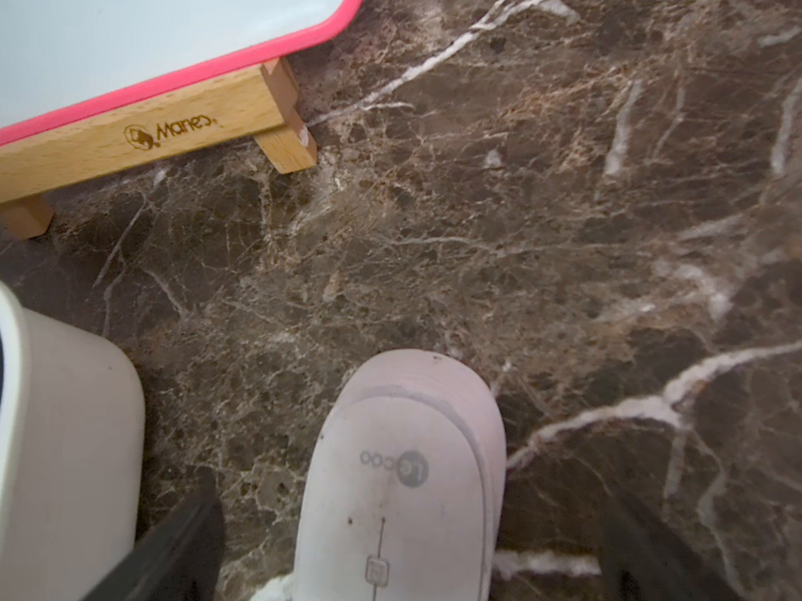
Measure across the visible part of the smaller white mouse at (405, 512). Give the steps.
Physical size ~ 5.8 cm
Endpoints: (303, 499), (497, 525)
Size in pixels = sqrt((497 - 303)**2 + (525 - 499)**2) = 196 px
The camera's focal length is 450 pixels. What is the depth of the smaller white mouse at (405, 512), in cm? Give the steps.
Distance from the camera = focal length * physical size / size in pixels = 450 * 5.8 / 196 = 13.3 cm
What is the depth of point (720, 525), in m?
0.13
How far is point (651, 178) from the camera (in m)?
0.17
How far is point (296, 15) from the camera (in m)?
0.16
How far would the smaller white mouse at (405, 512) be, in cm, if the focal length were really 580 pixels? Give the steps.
Distance from the camera = focal length * physical size / size in pixels = 580 * 5.8 / 196 = 17.2 cm
